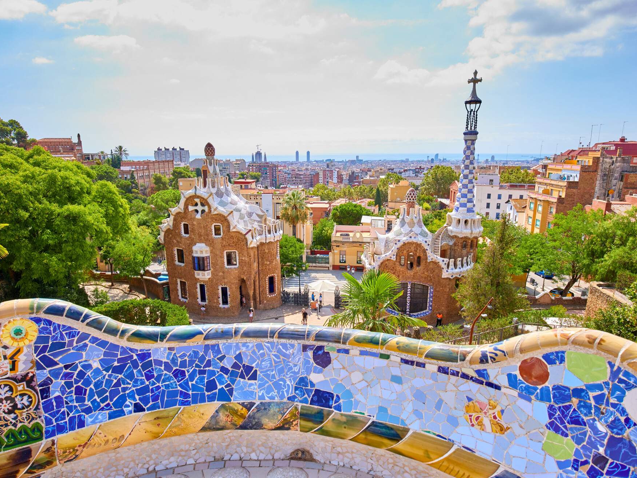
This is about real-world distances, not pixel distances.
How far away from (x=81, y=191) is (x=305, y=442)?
16.1m

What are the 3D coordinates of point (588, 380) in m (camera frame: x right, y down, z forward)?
(3.19, 1.68, 4.77)

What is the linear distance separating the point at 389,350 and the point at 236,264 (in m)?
15.2

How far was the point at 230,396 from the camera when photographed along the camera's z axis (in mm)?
5914

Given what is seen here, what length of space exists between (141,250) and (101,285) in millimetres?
4003

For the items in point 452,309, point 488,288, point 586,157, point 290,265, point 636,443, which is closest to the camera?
point 636,443

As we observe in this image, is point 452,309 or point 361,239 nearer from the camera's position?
point 452,309

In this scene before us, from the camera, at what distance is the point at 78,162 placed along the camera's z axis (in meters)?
23.6

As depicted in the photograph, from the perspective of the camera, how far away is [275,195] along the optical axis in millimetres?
53995

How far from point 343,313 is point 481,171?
6735 cm

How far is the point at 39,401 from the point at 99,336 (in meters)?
1.14

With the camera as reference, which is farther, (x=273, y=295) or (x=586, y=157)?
(x=586, y=157)

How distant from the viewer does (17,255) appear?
14.5 metres

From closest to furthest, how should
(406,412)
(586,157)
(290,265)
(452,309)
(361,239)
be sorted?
(406,412), (452,309), (290,265), (361,239), (586,157)

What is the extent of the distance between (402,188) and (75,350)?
60.5m

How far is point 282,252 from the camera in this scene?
26133mm

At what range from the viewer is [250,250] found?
20.2 m

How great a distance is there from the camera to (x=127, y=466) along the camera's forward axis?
551cm

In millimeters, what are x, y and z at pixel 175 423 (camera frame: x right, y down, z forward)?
(-2092, 2686, 5751)

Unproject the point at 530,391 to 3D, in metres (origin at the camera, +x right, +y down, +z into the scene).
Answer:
(2.67, 1.92, 5.06)

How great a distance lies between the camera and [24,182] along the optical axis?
15.4m

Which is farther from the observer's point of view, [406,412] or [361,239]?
[361,239]

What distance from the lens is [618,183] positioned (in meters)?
37.5
